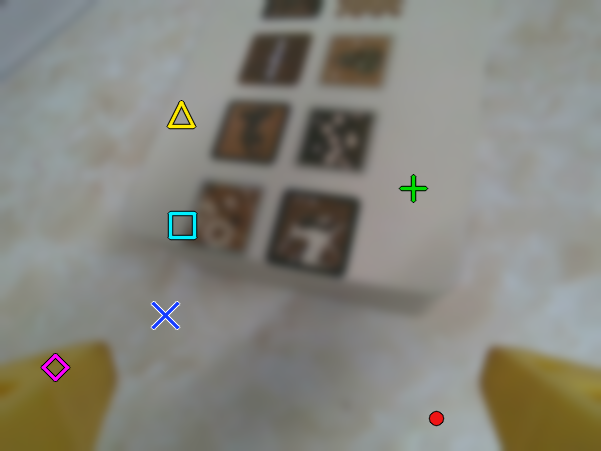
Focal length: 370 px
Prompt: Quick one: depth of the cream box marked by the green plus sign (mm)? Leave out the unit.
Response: 173

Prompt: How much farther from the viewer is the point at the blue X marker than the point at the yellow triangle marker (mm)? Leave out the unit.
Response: 48

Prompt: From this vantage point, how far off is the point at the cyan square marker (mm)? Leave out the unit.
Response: 195

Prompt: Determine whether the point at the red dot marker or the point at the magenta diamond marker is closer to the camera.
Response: point at the magenta diamond marker

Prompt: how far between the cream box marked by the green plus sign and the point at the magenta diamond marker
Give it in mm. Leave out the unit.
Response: 150

